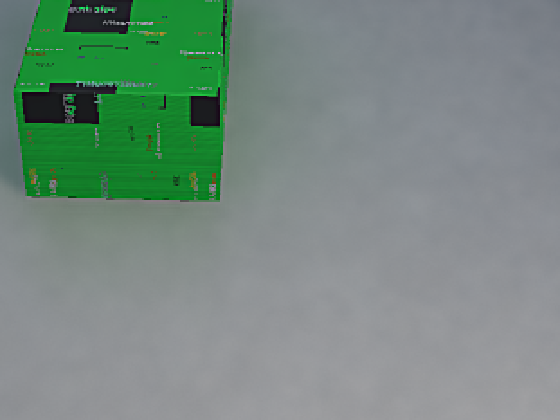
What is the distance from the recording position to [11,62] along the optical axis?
67.9 cm

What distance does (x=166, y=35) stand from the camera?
1.939 ft

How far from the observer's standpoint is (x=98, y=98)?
558 mm

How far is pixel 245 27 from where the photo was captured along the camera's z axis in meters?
0.71

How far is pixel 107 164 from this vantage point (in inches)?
22.92

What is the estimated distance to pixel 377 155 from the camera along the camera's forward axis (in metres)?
0.63
